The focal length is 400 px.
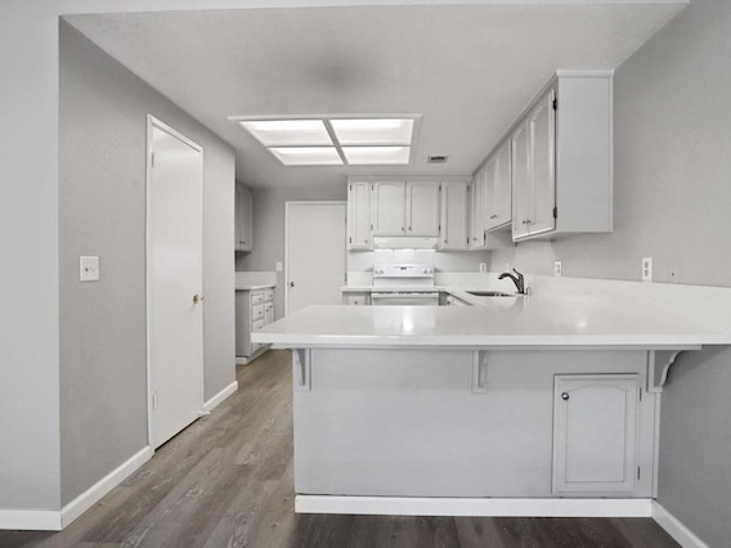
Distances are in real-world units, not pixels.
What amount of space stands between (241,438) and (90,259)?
58.4 inches

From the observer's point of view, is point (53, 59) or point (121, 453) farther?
point (121, 453)

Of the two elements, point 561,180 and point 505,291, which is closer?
point 561,180

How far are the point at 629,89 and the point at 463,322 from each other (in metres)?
1.53

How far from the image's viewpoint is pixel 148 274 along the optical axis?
2.48m

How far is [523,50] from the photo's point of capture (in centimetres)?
198

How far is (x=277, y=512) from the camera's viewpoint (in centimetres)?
190

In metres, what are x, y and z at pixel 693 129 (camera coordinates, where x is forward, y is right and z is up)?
(1.58, 1.32, 0.59)

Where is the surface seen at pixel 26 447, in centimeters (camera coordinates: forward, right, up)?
(184, -152, -78)

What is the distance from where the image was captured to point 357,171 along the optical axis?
4.62 meters

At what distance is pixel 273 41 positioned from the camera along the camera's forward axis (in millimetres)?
1953

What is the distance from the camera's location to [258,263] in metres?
5.65

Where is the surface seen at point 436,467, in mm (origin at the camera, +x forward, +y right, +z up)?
(1861, 336, -907)

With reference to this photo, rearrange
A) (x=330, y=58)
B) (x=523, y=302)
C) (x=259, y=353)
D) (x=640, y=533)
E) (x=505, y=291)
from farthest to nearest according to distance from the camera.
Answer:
(x=259, y=353), (x=505, y=291), (x=523, y=302), (x=330, y=58), (x=640, y=533)

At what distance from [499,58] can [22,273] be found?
2.50 m

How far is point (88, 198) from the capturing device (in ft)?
6.59

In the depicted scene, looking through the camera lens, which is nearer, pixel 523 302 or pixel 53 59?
pixel 53 59

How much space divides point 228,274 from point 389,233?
197cm

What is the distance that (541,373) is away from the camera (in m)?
1.82

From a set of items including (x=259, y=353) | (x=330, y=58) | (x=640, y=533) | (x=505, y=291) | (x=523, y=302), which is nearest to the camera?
(x=640, y=533)

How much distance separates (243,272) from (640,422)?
490 centimetres

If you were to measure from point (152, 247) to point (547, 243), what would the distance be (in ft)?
9.23

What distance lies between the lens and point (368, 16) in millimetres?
1753
